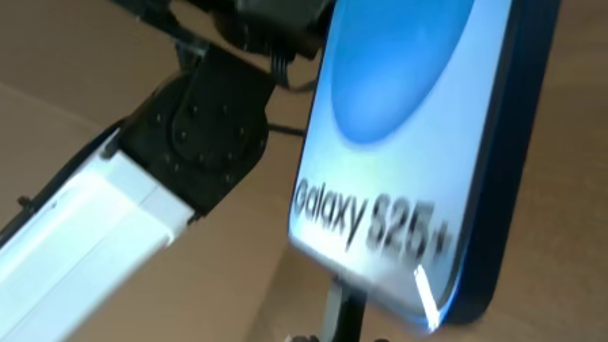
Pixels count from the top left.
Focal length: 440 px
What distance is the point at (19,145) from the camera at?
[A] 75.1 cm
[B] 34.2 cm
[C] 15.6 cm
A
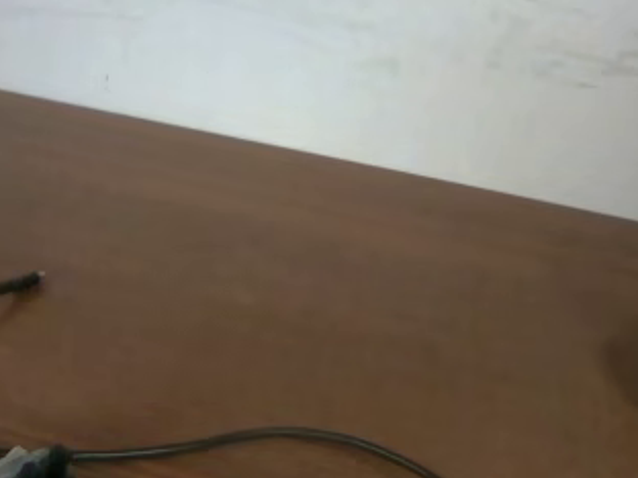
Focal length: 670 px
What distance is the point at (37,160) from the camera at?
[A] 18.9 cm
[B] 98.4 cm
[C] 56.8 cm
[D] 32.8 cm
C
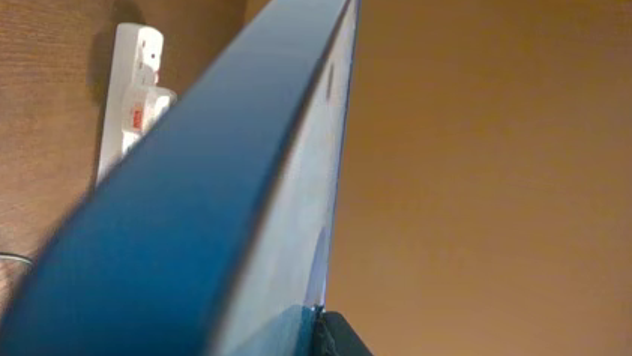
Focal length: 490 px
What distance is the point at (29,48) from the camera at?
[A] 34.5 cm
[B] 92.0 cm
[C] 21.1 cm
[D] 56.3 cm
A
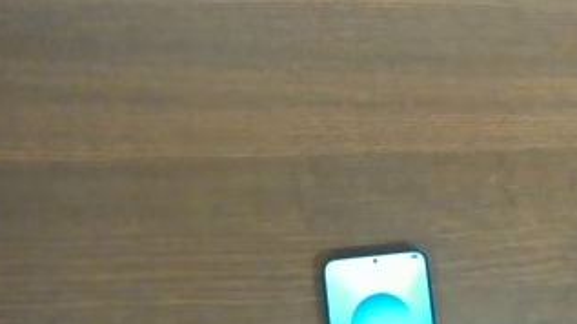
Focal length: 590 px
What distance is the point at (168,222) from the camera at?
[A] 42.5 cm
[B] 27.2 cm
A
